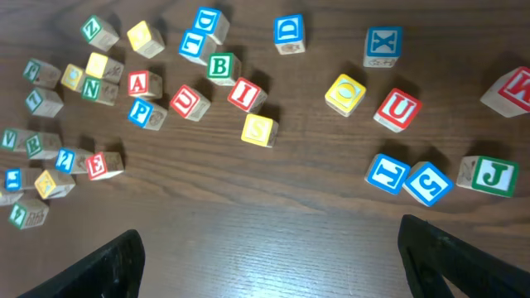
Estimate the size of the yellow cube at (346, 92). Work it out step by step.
Physical span ≈ 3.3 cm
Edge pixels: (335, 109), (355, 81)
Span in pixels = √((355 - 335)² + (109 - 81)²) = 34 px
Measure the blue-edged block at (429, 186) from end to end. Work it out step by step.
Physical span ≈ 3.4 cm
Edge pixels: (412, 171), (442, 197)
Span in pixels = √((442 - 412)² + (197 - 171)²) = 40 px
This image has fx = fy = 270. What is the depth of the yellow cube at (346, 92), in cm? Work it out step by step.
Depth = focal length · physical span / span in pixels = 270 · 3.3 / 34 = 26.2 cm
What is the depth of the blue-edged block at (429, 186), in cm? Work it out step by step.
Depth = focal length · physical span / span in pixels = 270 · 3.4 / 40 = 22.9 cm
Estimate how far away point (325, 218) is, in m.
0.29
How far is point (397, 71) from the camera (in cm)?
28.3
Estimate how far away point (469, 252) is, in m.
0.07
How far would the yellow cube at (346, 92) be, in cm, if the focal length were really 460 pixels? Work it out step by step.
Depth = focal length · physical span / span in pixels = 460 · 3.3 / 34 = 44.6 cm
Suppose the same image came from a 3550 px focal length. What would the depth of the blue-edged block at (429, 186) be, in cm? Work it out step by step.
Depth = focal length · physical span / span in pixels = 3550 · 3.4 / 40 = 301.8 cm
